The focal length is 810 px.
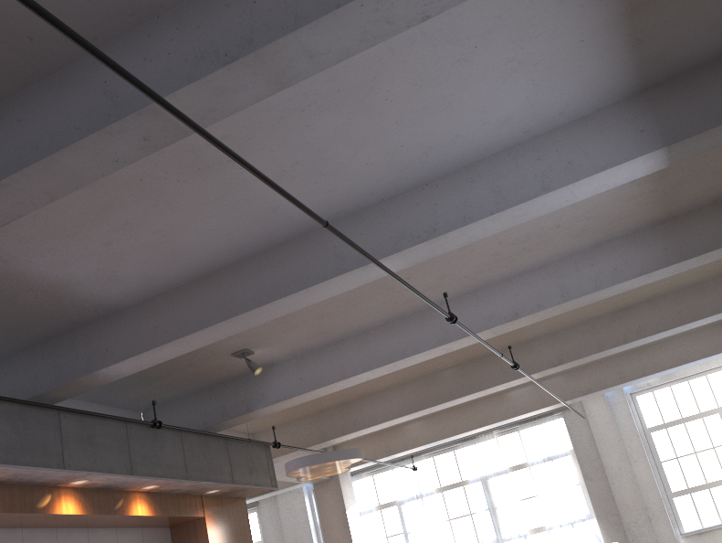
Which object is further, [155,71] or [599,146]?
[599,146]

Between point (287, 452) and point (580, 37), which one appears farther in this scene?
point (287, 452)

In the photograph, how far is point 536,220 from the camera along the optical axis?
7965 mm

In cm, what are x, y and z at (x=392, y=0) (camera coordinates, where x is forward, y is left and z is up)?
(391, -15, 129)

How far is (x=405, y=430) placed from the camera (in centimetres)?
1528

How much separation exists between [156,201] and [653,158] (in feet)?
12.3

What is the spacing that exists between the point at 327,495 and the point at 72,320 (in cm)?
897

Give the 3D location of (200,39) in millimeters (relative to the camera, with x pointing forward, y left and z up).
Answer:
(4180, 824, 1184)

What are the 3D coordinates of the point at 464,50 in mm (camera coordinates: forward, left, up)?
(5230, -660, 1411)

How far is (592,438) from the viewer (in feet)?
54.2

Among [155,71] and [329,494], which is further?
[329,494]

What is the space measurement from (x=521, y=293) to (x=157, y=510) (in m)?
4.95

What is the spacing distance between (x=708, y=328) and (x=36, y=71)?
1211cm

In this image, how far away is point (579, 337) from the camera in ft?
38.2

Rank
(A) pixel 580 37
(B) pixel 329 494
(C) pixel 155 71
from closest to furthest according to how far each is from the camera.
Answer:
(C) pixel 155 71, (A) pixel 580 37, (B) pixel 329 494

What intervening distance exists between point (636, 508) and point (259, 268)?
1160 centimetres

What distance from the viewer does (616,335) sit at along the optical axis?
1144cm

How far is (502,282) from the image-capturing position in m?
9.29

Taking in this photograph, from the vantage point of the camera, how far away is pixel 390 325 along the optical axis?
9699 millimetres

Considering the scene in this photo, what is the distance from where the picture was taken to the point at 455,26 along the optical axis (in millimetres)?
4987

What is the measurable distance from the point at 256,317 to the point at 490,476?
11295 millimetres

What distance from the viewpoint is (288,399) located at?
10.00 m

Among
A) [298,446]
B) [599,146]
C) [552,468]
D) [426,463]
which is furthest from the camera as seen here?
[426,463]
